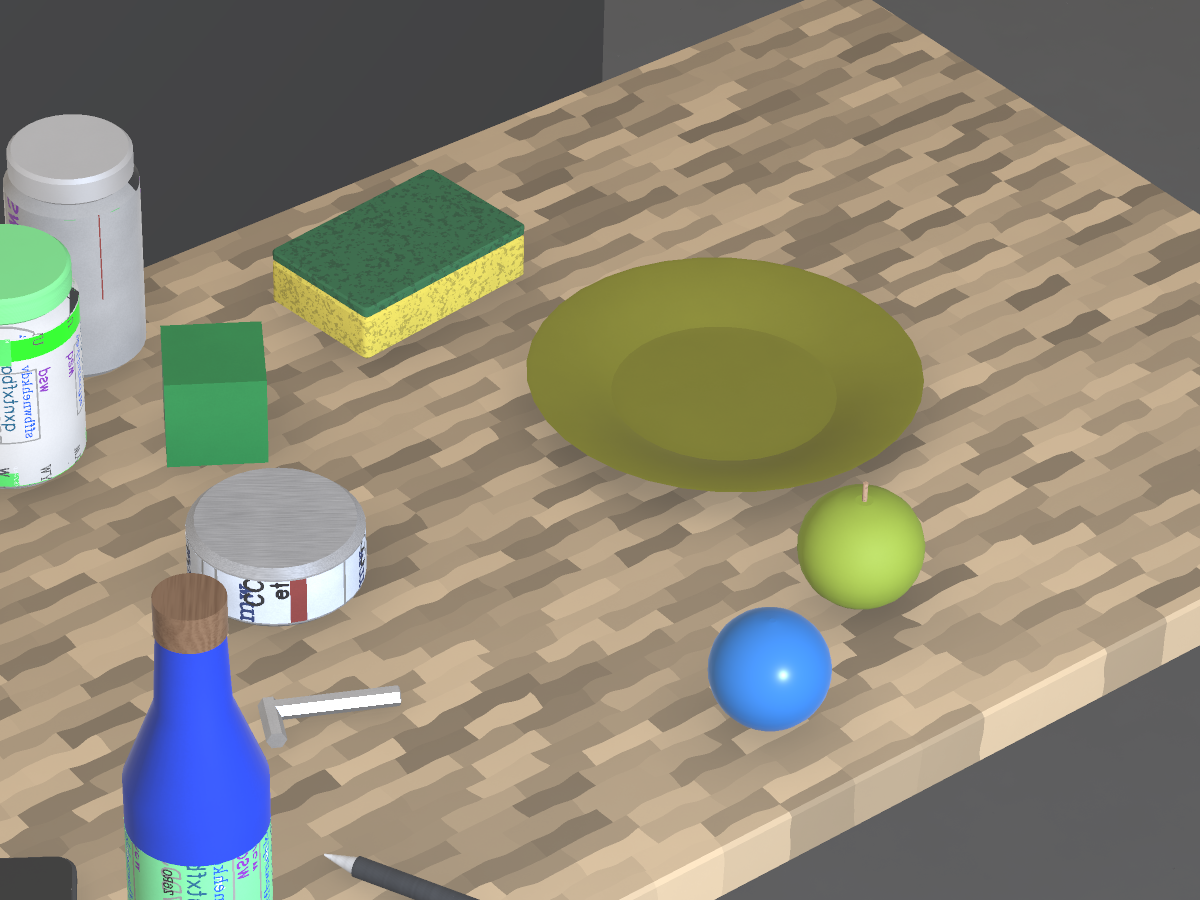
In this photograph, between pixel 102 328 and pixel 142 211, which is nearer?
pixel 102 328

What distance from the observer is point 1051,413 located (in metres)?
2.359

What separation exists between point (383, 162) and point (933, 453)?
2.071ft

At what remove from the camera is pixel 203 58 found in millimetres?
2721

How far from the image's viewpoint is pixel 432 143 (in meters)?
2.878

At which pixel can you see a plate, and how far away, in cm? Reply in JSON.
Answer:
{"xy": [725, 374], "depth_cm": 237.2}

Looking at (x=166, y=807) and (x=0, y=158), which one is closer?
(x=166, y=807)

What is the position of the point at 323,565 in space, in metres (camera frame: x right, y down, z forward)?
(-0.129, 0.054, 2.196)

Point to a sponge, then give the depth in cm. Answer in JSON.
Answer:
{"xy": [398, 263], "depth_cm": 239.4}

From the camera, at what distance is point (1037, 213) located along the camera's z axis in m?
2.501

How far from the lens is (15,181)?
230.4cm

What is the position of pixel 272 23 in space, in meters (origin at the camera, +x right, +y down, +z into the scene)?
(-0.190, -0.248, 2.742)

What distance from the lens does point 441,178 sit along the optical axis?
2.456 meters

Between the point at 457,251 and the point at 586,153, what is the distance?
159mm

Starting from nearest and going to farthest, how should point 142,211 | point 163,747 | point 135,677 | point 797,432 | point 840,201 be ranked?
1. point 163,747
2. point 135,677
3. point 797,432
4. point 840,201
5. point 142,211

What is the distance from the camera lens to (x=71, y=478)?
2.298 metres

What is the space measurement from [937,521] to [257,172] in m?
0.658

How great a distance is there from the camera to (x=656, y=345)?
239.1cm

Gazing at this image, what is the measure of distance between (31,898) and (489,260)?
19.98 inches
